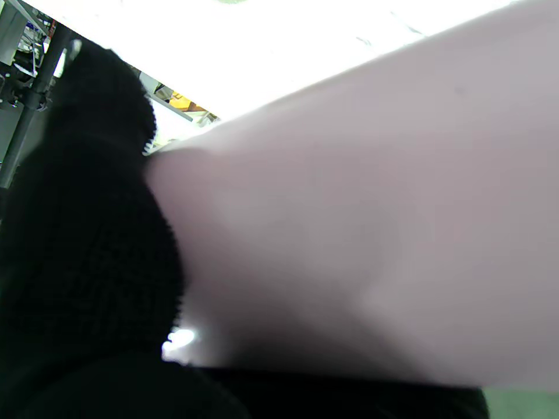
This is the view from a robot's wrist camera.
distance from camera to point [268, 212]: 6.0 cm.
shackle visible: No.
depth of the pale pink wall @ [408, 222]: 5.3 cm.
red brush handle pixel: Red brush handle not found.
